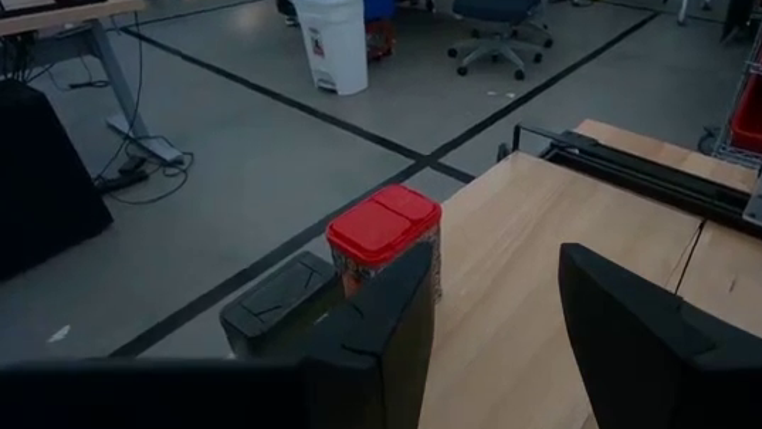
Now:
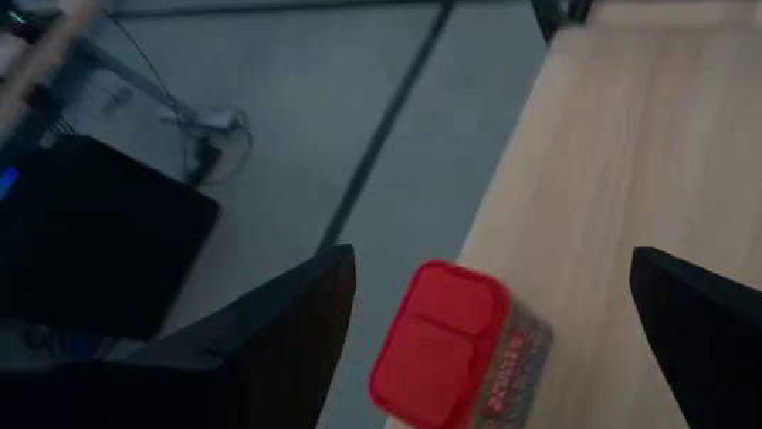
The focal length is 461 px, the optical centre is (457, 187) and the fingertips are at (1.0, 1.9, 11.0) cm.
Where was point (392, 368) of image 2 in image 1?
[350, 220]
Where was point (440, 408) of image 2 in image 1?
[376, 242]
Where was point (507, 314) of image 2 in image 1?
[436, 223]
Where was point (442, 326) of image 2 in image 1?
[392, 210]
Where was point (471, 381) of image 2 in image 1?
[403, 238]
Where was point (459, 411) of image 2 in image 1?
[388, 248]
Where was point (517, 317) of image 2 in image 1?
[437, 242]
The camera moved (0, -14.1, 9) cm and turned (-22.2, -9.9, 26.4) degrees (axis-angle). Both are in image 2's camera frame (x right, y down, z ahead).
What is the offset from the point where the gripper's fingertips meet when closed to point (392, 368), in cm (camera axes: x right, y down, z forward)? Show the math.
Same point in image 1: (350, 220)
Lens distortion: small
Corrected for the turn = (350, 220) rotated by (22.2, 9.9, -26.4) degrees = (412, 71)
Parallax in y = 71 - 368 = -297 px
Pixels from centre = 71 - 187 = -116 px
Depth = (focal length · move down - pixels from centre · move ahead) / parallax = (461 · (-14.1) - (-116) · 9) / (-297) = (-6500.1 - (-1044)) / (-297) = -5456.1 / (-297) = 18.4 cm
Right of the camera = (x - centre x) · depth / focal length = (392 - 457) · 18.4 / 461 = -2.6 cm
Down from the camera = (y - centre y) · depth / focal length = (368 - 187) · 18.4 / 461 = 7.2 cm
From the fingertips = (right, down, depth) - fingertips = (-2.6, 7.2, 18.4) - (1.0, 1.9, 11.0) = (-3.6, 5.3, 7.4) cm
Is that point where the fingertips would close? no
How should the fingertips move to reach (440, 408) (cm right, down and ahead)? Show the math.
Same point in image 1: (376, 242)
Lens distortion: small
Corrected for the turn = (376, 242) rotated by (22.2, 9.9, -26.4) degrees = (446, 79)
Parallax in y = 79 - 408 = -329 px
Pixels from centre = 79 - 187 = -108 px
Depth = (focal length · move down - pixels from centre · move ahead) / parallax = (461 · (-14.1) - (-108) · 9) / (-329) = (-6500.1 - (-972)) / (-329) = -5528.1 / (-329) = 16.8 cm
Right of the camera = (x - centre x) · depth / focal length = (440 - 457) · 16.8 / 461 = -0.6 cm
Down from the camera = (y - centre y) · depth / focal length = (408 - 187) · 16.8 / 461 = 8.1 cm
From the fingertips = (right, down, depth) - fingertips = (-0.6, 8.1, 16.8) - (1.0, 1.9, 11.0) = (-1.6, 6.2, 5.8) cm
Is that point where the fingertips would close? no
